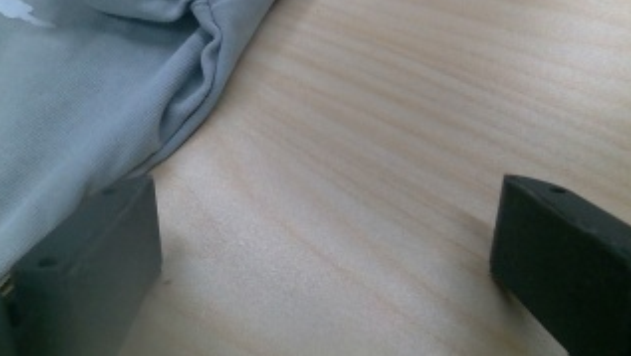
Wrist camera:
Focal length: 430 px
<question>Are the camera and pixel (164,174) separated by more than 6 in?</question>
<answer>No</answer>
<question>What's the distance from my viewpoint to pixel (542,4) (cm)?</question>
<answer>Around 15.1 cm</answer>
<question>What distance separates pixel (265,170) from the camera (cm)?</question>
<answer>Around 11.4 cm</answer>
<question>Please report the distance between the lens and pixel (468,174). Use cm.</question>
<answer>Around 11.7 cm</answer>
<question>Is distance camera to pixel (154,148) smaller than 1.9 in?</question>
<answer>No</answer>
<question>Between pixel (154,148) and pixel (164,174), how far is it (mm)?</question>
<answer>Around 8 mm</answer>
